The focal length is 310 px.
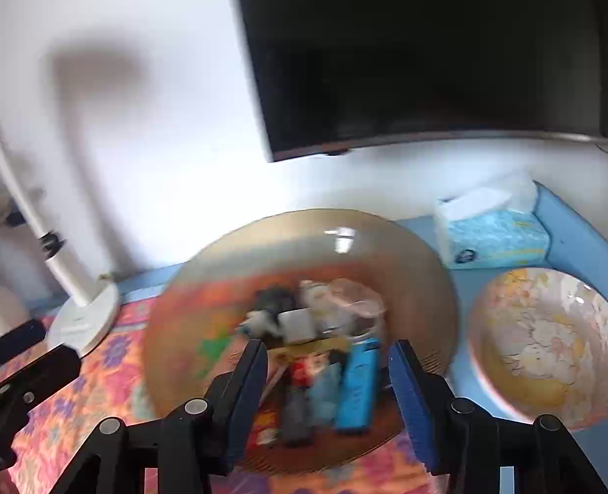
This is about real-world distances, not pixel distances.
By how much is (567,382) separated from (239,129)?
448mm

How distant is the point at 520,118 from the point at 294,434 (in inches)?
14.04

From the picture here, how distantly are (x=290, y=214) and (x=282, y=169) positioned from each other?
0.076 meters

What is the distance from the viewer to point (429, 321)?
22.7 centimetres

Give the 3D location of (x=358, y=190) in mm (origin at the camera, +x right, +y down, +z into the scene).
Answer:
(72, -76, 401)

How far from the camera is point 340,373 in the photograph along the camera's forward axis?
0.730 ft

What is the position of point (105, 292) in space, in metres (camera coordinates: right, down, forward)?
(-0.311, 0.065, 0.399)

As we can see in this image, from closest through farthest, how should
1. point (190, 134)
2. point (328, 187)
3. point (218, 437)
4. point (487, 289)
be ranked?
point (218, 437) → point (487, 289) → point (190, 134) → point (328, 187)

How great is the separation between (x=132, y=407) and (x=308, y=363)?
8.10 inches

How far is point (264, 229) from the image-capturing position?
0.343m

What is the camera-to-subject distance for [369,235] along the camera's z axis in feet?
1.012

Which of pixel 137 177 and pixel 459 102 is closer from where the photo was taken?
pixel 459 102

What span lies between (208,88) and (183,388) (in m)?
0.319

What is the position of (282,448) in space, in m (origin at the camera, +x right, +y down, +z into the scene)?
(-0.017, 0.136, 0.174)

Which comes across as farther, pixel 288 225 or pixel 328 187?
pixel 328 187

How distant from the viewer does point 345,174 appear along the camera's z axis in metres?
0.387

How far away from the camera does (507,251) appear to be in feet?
0.963

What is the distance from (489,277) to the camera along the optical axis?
308 millimetres

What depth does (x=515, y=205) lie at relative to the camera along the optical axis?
293 millimetres

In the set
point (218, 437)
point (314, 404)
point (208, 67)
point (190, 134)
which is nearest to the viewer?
point (218, 437)

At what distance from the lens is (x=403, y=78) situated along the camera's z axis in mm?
225

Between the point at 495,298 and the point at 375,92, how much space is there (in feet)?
0.762

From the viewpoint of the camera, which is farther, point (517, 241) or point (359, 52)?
point (517, 241)
